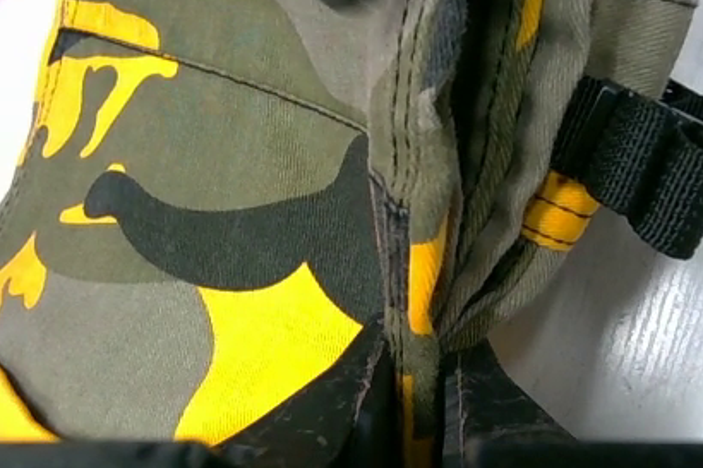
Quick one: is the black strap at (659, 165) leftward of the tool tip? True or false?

false

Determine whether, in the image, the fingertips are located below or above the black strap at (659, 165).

below

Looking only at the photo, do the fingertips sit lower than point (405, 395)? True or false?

false

